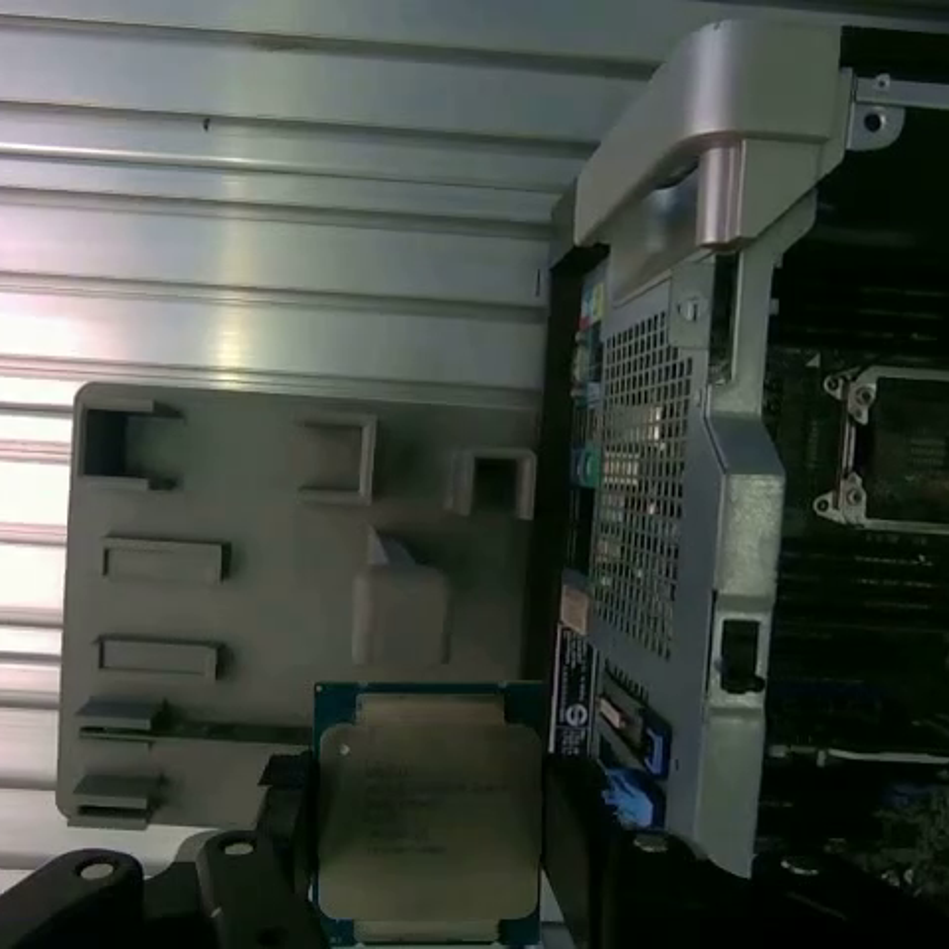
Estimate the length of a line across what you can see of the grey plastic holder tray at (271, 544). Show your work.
Actual size ~ 21.3 cm
Opposite edges: (66, 602), (520, 626)
Apparent size = sqrt((520 - 66)**2 + (626 - 602)**2) = 455 px
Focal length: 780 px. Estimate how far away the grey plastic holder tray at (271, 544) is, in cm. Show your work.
Distance = focal length * actual size / apparent size = 780 * 21.3 / 455 = 36.5 cm
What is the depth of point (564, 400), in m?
0.354
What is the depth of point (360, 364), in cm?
37.1
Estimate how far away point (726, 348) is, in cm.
22.1
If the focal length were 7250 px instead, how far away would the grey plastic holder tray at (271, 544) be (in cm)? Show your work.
Distance = focal length * actual size / apparent size = 7250 * 21.3 / 455 = 339.4 cm
